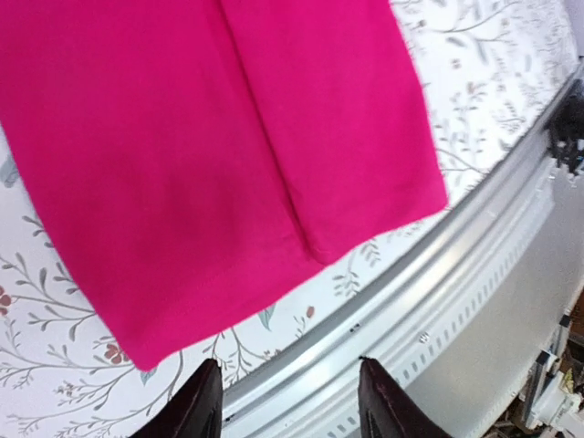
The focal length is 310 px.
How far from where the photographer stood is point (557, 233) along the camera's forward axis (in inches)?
13.94

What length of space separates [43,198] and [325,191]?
144 mm

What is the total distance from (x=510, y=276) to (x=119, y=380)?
1.290 ft

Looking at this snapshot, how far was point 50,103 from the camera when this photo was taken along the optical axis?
0.353 ft

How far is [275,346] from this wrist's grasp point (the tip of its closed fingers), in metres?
0.098

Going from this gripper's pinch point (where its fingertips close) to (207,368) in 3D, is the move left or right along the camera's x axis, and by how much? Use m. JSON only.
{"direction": "left", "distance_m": 0.025}

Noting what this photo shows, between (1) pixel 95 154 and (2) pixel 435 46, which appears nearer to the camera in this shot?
(1) pixel 95 154

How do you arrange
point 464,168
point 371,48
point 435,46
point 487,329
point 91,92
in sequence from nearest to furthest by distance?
1. point 91,92
2. point 371,48
3. point 435,46
4. point 464,168
5. point 487,329

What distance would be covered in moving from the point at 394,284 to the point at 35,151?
0.777ft

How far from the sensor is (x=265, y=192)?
157 millimetres

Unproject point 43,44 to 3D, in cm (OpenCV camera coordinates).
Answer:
(-11.5, -8.0, 9.8)

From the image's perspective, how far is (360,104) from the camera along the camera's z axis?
0.165 m

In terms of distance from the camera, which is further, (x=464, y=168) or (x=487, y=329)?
(x=487, y=329)

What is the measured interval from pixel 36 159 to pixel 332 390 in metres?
0.246

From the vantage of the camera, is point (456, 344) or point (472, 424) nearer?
point (456, 344)

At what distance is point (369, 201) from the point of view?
17.6 cm

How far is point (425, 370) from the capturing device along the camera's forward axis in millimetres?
260

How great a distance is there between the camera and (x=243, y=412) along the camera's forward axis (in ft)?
0.618

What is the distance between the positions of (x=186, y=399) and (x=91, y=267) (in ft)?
0.320

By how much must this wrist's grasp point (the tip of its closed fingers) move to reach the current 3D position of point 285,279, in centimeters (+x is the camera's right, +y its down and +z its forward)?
(-0.3, -1.6, 7.6)

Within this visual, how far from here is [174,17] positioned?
123mm

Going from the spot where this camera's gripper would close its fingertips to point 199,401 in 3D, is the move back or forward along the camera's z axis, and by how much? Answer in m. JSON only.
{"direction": "back", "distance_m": 0.025}

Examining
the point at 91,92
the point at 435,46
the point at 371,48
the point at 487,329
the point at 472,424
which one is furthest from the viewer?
the point at 472,424

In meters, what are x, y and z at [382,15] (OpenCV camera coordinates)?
(0.057, -0.122, 0.158)

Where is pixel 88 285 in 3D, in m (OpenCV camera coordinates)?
(-0.100, 0.035, 0.131)

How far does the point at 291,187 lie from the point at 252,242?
0.113 feet

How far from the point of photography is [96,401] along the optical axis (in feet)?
0.477
